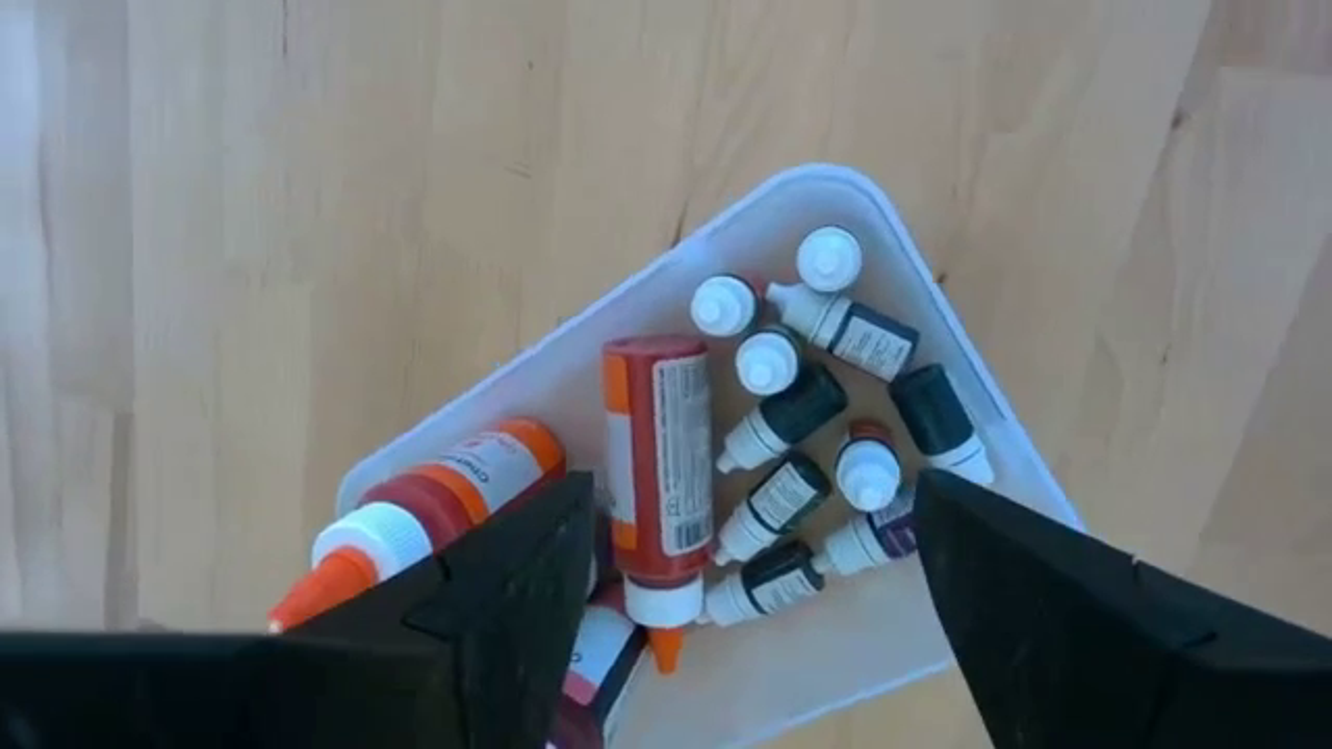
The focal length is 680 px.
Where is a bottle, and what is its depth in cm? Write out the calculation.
Position in the image: (858, 333)
Edges: (769, 290), (908, 360)
Apparent size = √((908 − 769)² + (360 − 290)²) = 156 px
True size ≈ 4.8 cm
Distance from the camera = focal length × true size / apparent size = 680 × 4.8 / 156 = 20.9 cm
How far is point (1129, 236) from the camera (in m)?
0.20
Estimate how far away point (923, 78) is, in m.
0.20
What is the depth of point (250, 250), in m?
0.27
